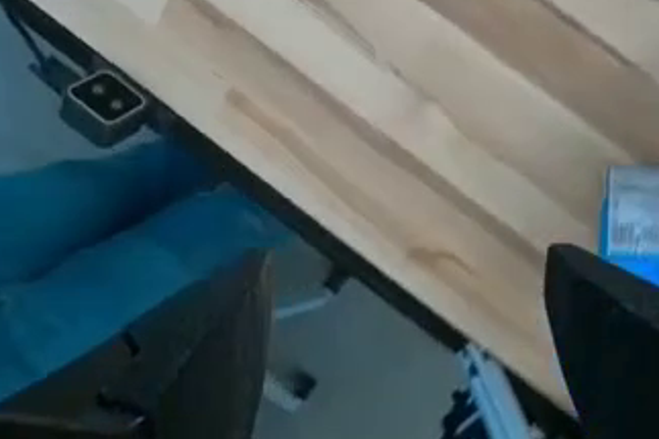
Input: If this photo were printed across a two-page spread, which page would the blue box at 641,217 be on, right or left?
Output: right
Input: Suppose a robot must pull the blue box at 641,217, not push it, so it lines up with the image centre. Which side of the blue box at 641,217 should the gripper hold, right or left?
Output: left
